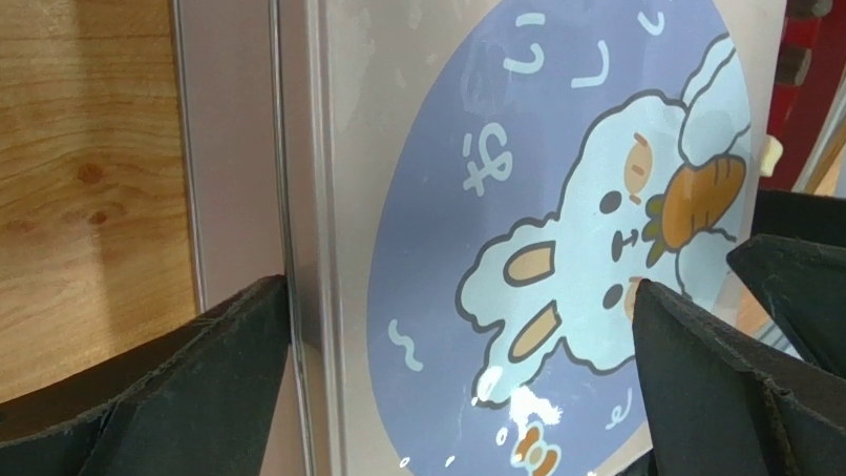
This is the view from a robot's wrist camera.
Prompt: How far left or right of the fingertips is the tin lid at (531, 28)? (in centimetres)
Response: Right 1.6 centimetres

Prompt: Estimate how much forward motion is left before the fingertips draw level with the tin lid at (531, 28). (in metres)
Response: ~0.050 metres

